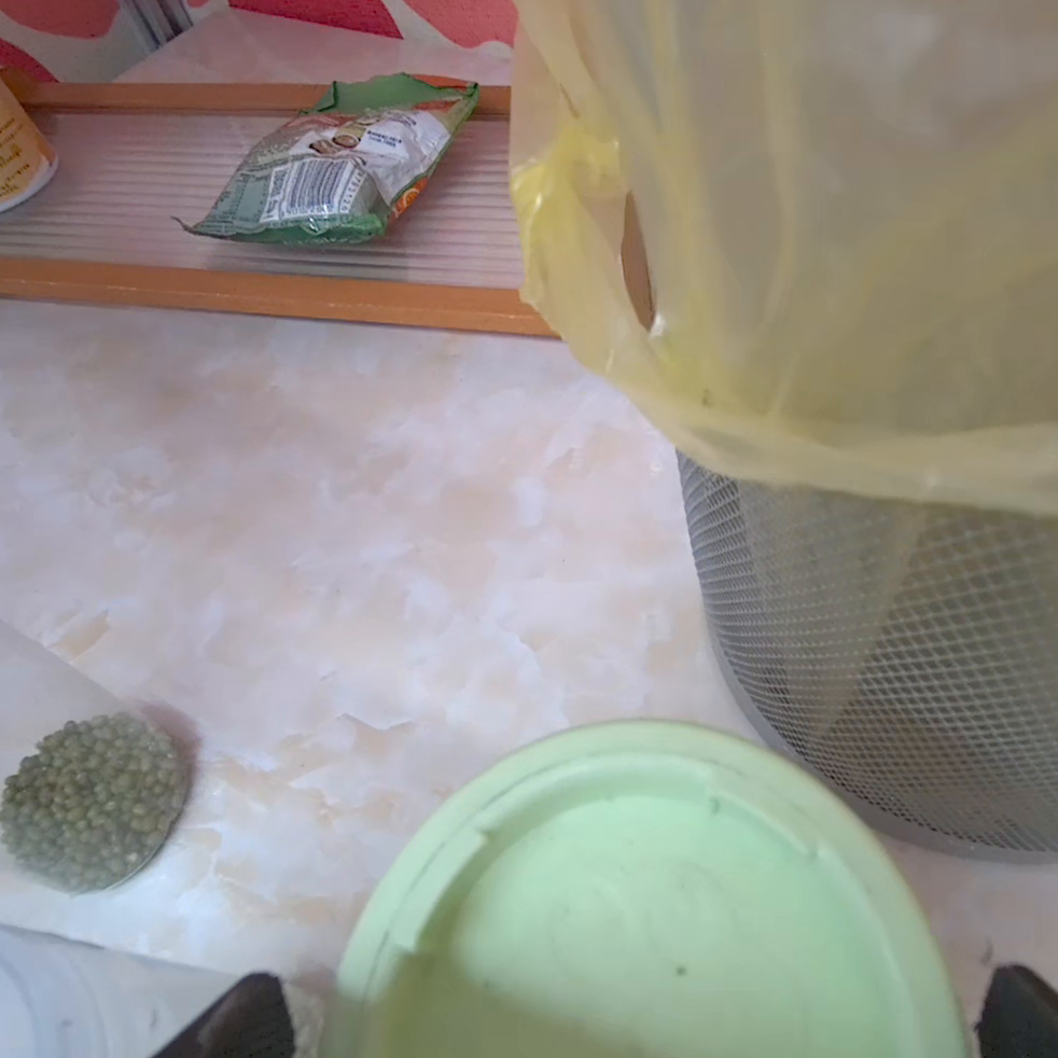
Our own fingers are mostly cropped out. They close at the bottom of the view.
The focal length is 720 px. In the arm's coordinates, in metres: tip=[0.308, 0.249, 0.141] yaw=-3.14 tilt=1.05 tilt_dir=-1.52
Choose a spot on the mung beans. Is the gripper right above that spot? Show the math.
Mung beans: at (89, 802)
Going straight down, the gripper lands at: (630, 1014)
Error right in the picture ≈ -0.177 m
Error up in the picture ≈ 0.063 m
Picture right, in the arm's axes = (cos(yaw), sin(yaw)) = (cos(-3.14), sin(-3.14)) = (-1.000, -0.002)
Picture up, in the arm's axes = (-sin(yaw), cos(yaw)) = (0.002, -1.000)
Move = error right × picture right + error up × picture up = -0.177 × (-1.000, -0.002) + 0.063 × (0.002, -1.000) = (0.177, -0.063) m
New position = tip + move = (0.308, 0.249) + (0.177, -0.063) = (0.485, 0.186) m
Distance to move = √(0.177² + (-0.063)²) = 0.188 m
Lined up (within 0.02 m)? 0.188 ≥ 0.02, so no
